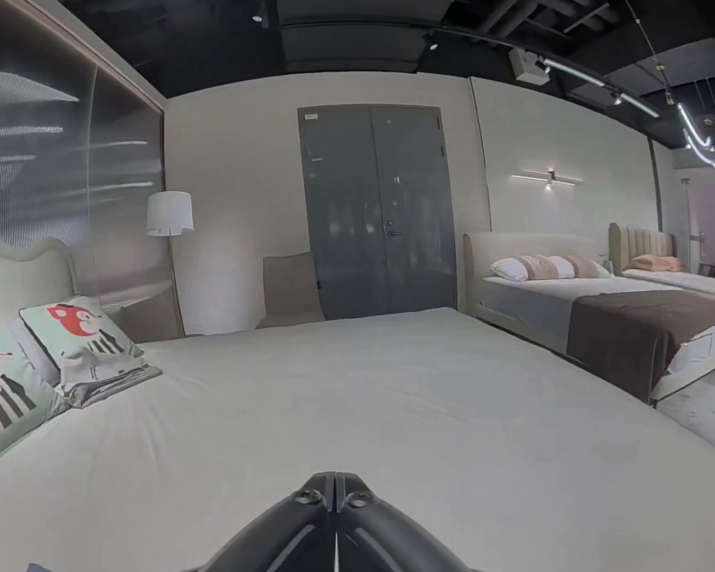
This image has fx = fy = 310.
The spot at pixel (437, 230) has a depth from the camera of 3.08 m.
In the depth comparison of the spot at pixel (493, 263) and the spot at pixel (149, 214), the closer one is the spot at pixel (149, 214).
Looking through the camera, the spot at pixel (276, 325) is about 1.82 m away.
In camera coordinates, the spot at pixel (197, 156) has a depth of 2.69 m.
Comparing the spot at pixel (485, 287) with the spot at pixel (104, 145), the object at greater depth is the spot at pixel (485, 287).
